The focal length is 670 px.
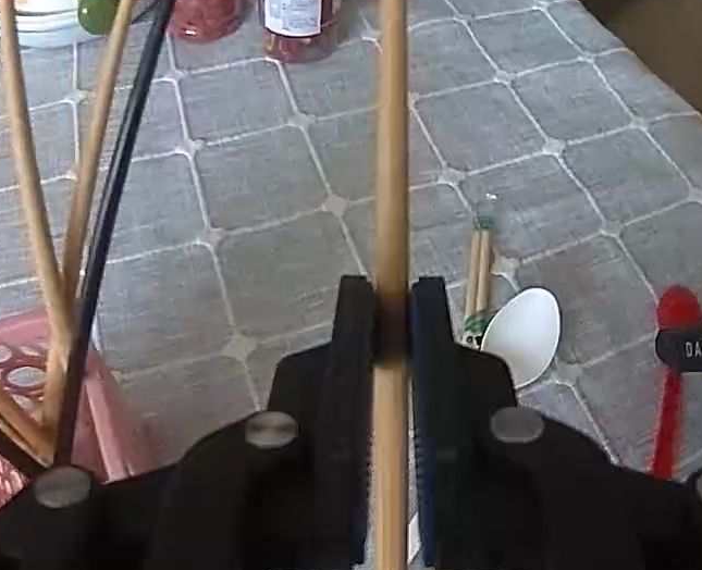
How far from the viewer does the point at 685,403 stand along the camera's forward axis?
307mm

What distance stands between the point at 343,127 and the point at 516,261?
0.139 metres

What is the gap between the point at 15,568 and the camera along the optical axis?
0.060 metres

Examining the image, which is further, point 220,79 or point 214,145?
point 220,79

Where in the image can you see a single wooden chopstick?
(390,143)

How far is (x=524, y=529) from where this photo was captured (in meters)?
0.071

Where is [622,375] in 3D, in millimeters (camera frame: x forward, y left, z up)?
(319, -135, -51)

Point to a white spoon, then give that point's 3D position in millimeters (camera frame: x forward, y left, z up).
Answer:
[524,333], at (322, -84, -26)

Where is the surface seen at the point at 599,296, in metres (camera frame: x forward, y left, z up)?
(0.346, -0.133, -0.010)

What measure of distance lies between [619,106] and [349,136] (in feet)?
0.623

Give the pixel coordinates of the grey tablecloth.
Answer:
(311, 143)

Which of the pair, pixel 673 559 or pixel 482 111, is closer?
pixel 673 559

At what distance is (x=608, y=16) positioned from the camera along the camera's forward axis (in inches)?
37.39

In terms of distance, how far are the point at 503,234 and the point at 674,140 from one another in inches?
5.95

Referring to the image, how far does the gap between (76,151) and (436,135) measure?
0.753ft

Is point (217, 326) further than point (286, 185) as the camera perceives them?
No

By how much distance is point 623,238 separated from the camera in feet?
1.200

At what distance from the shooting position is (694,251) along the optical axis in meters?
0.359

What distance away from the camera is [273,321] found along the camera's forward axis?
339 mm

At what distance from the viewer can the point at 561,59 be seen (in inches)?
17.72
